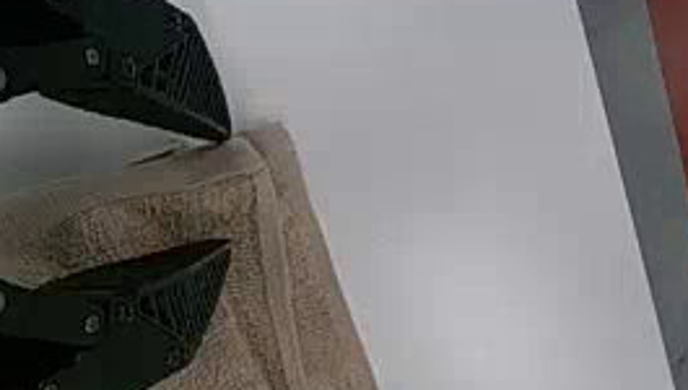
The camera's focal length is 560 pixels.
lens-to-spot at (639, 89) distance: 1.76m
camera proximity the spot at (183, 336) vs the spot at (598, 248): The spot at (183, 336)
d_depth(the spot at (665, 79), the spot at (393, 154)): 1.58m
real distance the spot at (665, 79) to the spot at (639, 89): 0.18m
sensor-to-spot at (276, 24) distance: 0.23m
straight-line distance the spot at (279, 6) to the spot at (598, 248): 0.25m
the spot at (279, 6) distance from lens: 0.23m
